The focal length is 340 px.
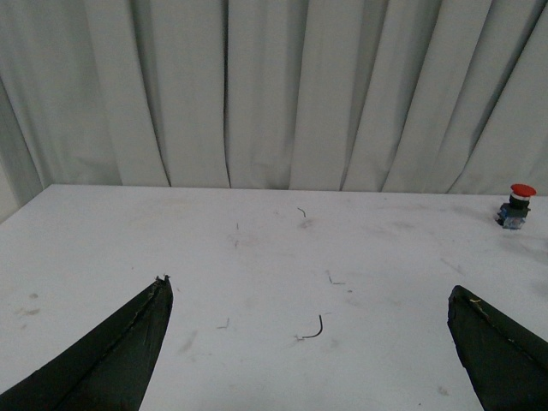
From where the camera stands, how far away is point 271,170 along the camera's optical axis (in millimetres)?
678

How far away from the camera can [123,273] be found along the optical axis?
0.475m

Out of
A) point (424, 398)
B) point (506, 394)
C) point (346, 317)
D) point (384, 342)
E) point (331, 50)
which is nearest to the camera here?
point (506, 394)

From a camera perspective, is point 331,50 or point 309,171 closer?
point 331,50

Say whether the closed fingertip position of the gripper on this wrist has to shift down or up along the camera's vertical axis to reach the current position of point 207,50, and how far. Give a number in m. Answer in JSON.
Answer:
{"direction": "up", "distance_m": 0.273}

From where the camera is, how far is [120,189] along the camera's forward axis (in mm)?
682

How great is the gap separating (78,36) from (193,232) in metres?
0.357

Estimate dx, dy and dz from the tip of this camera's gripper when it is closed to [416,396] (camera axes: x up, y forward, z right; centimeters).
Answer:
(-16.5, 23.5, 13.2)

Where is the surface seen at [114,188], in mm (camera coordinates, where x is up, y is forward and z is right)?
(43, 685, -323)

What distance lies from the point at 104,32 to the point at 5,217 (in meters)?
0.355

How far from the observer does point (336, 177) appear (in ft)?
2.237

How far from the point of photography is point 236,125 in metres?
0.615

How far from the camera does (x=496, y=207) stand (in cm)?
67.5

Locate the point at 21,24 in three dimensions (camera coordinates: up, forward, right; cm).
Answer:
(28.1, 51.3, -38.3)

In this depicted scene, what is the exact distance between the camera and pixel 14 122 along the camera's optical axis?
0.587 meters

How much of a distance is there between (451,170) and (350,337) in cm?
44.7

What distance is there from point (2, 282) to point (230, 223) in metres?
0.328

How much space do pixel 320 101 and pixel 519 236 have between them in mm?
418

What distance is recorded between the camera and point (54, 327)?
39.2 cm

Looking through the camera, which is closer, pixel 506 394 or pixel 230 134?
pixel 506 394

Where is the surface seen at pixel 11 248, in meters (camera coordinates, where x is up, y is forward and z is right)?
(-0.059, 0.514, -0.401)

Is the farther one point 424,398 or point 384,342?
point 384,342

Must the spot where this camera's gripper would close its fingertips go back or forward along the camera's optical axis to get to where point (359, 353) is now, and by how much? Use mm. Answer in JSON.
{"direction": "forward", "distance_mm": 276}

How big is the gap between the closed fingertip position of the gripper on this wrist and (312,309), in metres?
0.347

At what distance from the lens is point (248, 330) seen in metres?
0.399

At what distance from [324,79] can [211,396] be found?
47.8 centimetres

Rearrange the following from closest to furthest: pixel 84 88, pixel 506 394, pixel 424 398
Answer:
pixel 506 394, pixel 424 398, pixel 84 88
